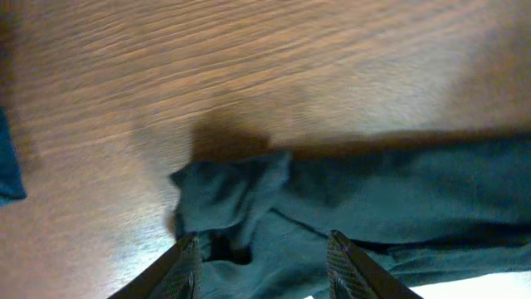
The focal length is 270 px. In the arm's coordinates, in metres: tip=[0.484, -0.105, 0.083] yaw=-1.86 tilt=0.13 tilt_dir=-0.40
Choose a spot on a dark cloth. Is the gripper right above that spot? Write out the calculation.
Dark cloth: pixel (430, 204)
Going straight down, the gripper lands at: (263, 180)
Gap right in the picture: about 0.107 m
Gap up in the picture: about -0.023 m
Picture right, in the arm's axes = (cos(yaw), sin(yaw)) = (cos(-1.86), sin(-1.86)) = (-0.285, -0.958)
Picture up, in the arm's axes = (-sin(yaw), cos(yaw)) = (0.958, -0.285)
Move = gap right * picture right + gap up * picture up = 0.107 * (-0.285, -0.958) + (-0.023) * (0.958, -0.285) = (-0.053, -0.096) m
Goal = tip + move = (0.484, -0.105) + (-0.053, -0.096) = (0.431, -0.201) m
Distance to move = sqrt((-0.053)^2 + (-0.096)^2) = 0.110 m
Lined up (within 0.02 m)? 0.110 >= 0.02, so no
